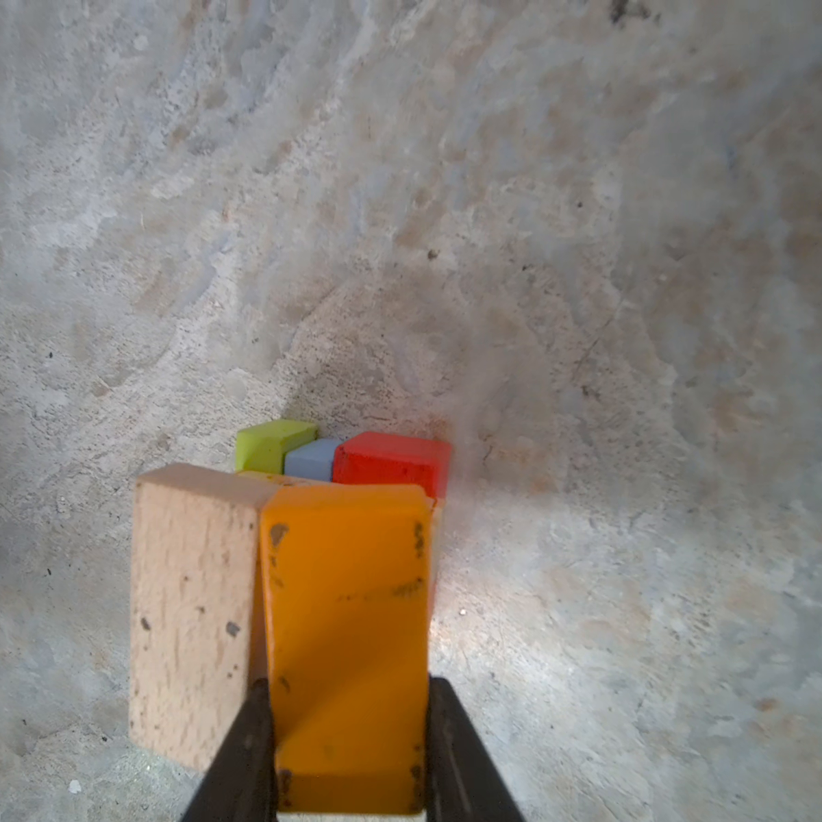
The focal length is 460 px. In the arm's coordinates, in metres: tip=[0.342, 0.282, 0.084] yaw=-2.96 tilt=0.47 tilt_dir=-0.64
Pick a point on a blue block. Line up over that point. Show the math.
Blue block: pixel (310, 459)
Where the gripper would land: (347, 708)
Gap right in the image ≈ -0.024 m
Gap up in the image ≈ 0.041 m
Image right, in the arm's axes = (cos(yaw), sin(yaw)) = (cos(-2.96), sin(-2.96)) = (-0.984, -0.181)
Image up, in the arm's axes = (-sin(yaw), cos(yaw)) = (0.181, -0.984)
Move = gap right × image right + gap up × image up = -0.024 × (-0.984, -0.181) + 0.041 × (0.181, -0.984) = (0.031, -0.036) m
New position = tip + move = (0.342, 0.282) + (0.031, -0.036) = (0.373, 0.246) m
Distance to move = √(0.031² + (-0.036)²) = 0.048 m
Lined up to begin with (within 0.02 m)? 0.048 ≥ 0.02, so no
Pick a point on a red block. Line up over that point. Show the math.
Red block: pixel (391, 463)
Where the gripper would land: (347, 708)
Gap right in the image ≈ 0.000 m
Gap up in the image ≈ 0.042 m
Image right, in the arm's axes = (cos(yaw), sin(yaw)) = (cos(-2.96), sin(-2.96)) = (-0.984, -0.181)
Image up, in the arm's axes = (-sin(yaw), cos(yaw)) = (0.181, -0.984)
Move = gap right × image right + gap up × image up = 0.000 × (-0.984, -0.181) + 0.042 × (0.181, -0.984) = (0.008, -0.041) m
New position = tip + move = (0.342, 0.282) + (0.008, -0.041) = (0.350, 0.241) m
Distance to move = √(0.008² + (-0.041)²) = 0.042 m
Lined up to begin with (within 0.02 m)? 0.042 ≥ 0.02, so no
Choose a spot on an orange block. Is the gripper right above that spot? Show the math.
Orange block: pixel (344, 625)
Where the gripper would land: (347, 708)
Gap right in the image ≈ 0.003 m
Gap up in the image ≈ 0.023 m
Image right, in the arm's axes = (cos(yaw), sin(yaw)) = (cos(-2.96), sin(-2.96)) = (-0.984, -0.181)
Image up, in the arm's axes = (-sin(yaw), cos(yaw)) = (0.181, -0.984)
Move = gap right × image right + gap up × image up = 0.003 × (-0.984, -0.181) + 0.023 × (0.181, -0.984) = (0.001, -0.023) m
New position = tip + move = (0.342, 0.282) + (0.001, -0.023) = (0.343, 0.259) m
Distance to move = √(0.001² + (-0.023)²) = 0.023 m
Lined up (within 0.02 m)? 0.023 ≥ 0.02, so no
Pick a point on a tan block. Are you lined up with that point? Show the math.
Tan block: pixel (192, 612)
Where the gripper would land: (347, 708)
Gap right in the image ≈ -0.030 m
Gap up in the image ≈ 0.019 m
Image right, in the arm's axes = (cos(yaw), sin(yaw)) = (cos(-2.96), sin(-2.96)) = (-0.984, -0.181)
Image up, in the arm's axes = (-sin(yaw), cos(yaw)) = (0.181, -0.984)
Move = gap right × image right + gap up × image up = -0.030 × (-0.984, -0.181) + 0.019 × (0.181, -0.984) = (0.033, -0.013) m
New position = tip + move = (0.342, 0.282) + (0.033, -0.013) = (0.375, 0.269) m
Distance to move = √(0.033² + (-0.013)²) = 0.035 m
Lined up (within 0.02 m)? 0.035 ≥ 0.02, so no
